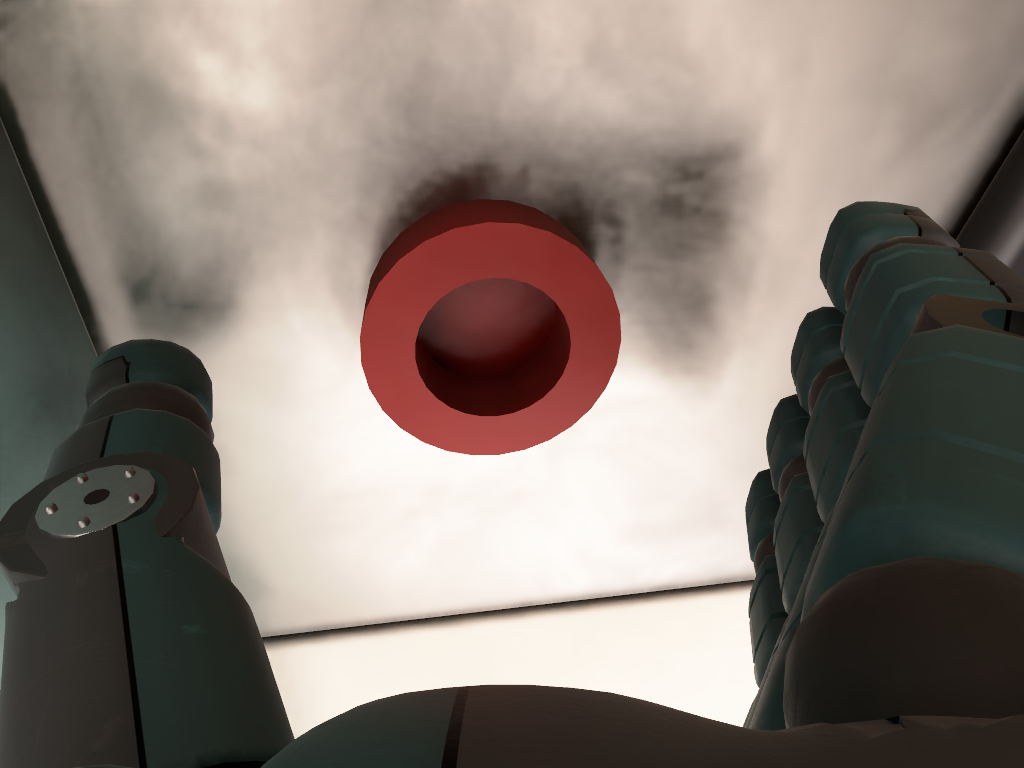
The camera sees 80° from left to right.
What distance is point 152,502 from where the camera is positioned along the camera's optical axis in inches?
4.24

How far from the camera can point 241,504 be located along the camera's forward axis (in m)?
0.23

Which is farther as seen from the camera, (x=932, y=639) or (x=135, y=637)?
(x=135, y=637)

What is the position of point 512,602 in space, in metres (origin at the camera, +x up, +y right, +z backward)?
(-0.102, 0.000, -0.284)

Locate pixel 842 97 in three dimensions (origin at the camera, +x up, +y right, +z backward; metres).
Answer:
(0.087, 0.100, -0.185)

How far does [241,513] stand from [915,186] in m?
0.27

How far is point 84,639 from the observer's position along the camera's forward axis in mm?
84

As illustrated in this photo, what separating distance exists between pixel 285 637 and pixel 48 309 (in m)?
0.17

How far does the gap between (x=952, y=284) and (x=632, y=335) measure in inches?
4.82

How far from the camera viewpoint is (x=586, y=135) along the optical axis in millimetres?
180

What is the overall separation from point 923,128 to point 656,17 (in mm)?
97

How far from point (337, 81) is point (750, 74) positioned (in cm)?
11.8

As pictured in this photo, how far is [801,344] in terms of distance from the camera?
162 millimetres

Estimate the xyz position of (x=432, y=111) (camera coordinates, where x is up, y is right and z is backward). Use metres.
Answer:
(0.076, -0.022, -0.171)

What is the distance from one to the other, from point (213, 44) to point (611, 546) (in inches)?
9.16

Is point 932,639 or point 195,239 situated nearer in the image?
point 932,639

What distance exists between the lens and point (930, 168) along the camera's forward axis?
20.1 centimetres

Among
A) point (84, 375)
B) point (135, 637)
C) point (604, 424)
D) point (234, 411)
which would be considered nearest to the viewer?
point (135, 637)

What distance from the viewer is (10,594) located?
14.3 centimetres

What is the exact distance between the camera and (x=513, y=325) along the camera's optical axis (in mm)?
209

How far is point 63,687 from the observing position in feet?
0.26

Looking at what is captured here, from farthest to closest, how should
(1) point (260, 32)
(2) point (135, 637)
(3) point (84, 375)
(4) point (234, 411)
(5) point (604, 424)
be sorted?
(5) point (604, 424), (4) point (234, 411), (3) point (84, 375), (1) point (260, 32), (2) point (135, 637)
